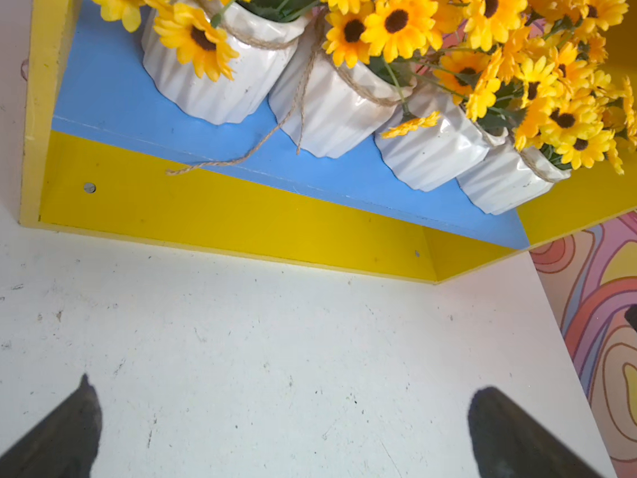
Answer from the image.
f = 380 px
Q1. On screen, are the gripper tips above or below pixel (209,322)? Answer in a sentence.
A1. In the picture, the gripper tips are below pixel (209,322).

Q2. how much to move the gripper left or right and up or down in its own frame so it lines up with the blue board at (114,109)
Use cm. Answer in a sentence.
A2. In the end effector's frame, pointing the fingers straight at the blue board at (114,109) calls for a shift of 9.9 centimeters left and 3.0 centimeters up.

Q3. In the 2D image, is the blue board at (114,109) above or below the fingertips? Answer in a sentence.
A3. In the 2D image, the blue board at (114,109) is above the fingertips.

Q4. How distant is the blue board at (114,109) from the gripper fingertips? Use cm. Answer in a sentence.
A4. Measured at the fingertips, my distance to the blue board is 18.6 centimeters.

